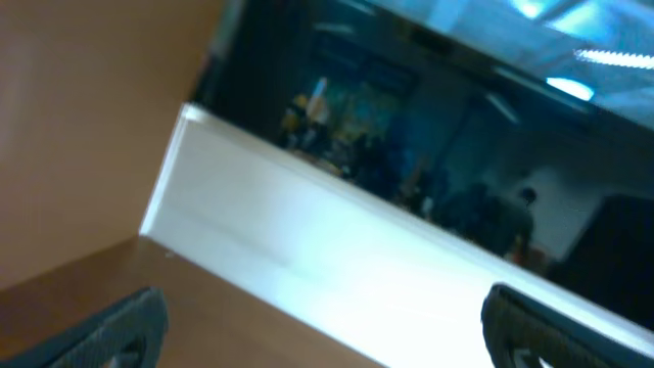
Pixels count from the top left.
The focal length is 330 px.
Input: Report the depth value at the spot at pixel (201, 200).
Output: around 896 mm
Input: Give the depth of the spot at pixel (83, 103) relative to the camera.
Output: around 564 mm
Input: Can you measure the spot at pixel (556, 339) to the spot at pixel (191, 93)?
Output: around 929 mm
Input: the spot at pixel (115, 69) further from lens than the spot at pixel (497, 119)
Output: no
Input: is the spot at pixel (191, 93) closer than 2000 mm to the camera
Output: yes
Input: Which would the camera see as farther away: the spot at pixel (556, 339) or the spot at pixel (287, 123)?
Output: the spot at pixel (287, 123)
